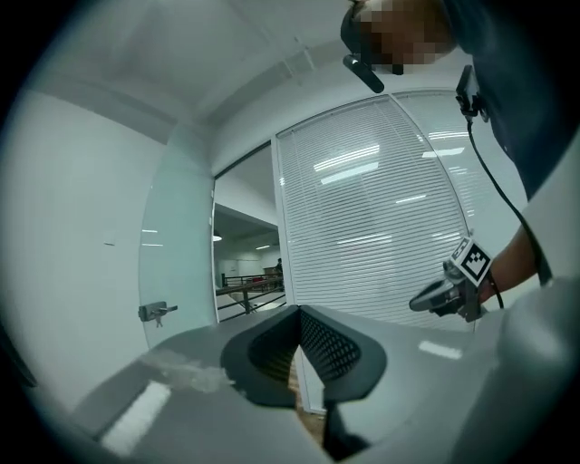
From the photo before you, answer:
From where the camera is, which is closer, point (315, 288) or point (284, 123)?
point (315, 288)

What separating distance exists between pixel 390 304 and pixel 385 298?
0.147ft

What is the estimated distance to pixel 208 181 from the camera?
139.0 centimetres

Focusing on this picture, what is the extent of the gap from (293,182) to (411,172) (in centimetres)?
78.7

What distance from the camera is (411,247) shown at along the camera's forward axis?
1.936 ft

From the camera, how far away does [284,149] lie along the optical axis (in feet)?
3.489

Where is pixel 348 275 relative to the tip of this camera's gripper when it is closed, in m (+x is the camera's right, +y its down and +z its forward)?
(0.307, 0.178, 0.604)

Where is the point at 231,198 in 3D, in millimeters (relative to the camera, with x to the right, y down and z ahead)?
(-925, -534, 1972)

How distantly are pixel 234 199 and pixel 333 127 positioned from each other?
170.2 cm

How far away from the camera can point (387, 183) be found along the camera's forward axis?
689 mm

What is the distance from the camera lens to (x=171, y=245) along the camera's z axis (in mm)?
942

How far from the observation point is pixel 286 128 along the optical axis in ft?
3.427

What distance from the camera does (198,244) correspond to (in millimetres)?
1162

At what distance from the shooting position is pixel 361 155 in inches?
30.68

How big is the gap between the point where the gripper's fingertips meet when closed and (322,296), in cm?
73.4

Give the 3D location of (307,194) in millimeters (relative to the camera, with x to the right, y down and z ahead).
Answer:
(107, -265, 900)

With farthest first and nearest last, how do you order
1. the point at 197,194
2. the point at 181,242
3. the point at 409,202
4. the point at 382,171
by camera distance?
the point at 197,194 → the point at 181,242 → the point at 382,171 → the point at 409,202

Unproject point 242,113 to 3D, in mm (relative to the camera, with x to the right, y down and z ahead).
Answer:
(-677, -1650, 1466)

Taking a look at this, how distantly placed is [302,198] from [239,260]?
4407mm

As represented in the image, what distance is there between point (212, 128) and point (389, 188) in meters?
2.453

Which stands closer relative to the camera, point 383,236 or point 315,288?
point 383,236

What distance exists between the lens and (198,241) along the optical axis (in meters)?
1.173

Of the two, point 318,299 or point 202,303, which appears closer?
point 318,299

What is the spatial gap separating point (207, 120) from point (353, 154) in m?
2.135

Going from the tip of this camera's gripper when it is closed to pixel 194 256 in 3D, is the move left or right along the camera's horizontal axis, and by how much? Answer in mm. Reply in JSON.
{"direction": "left", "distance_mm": 907}

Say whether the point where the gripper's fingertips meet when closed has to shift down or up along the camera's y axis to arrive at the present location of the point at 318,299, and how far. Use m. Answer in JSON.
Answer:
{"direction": "down", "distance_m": 0.336}

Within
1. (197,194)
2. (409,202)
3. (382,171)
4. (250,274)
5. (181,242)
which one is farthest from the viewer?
(250,274)
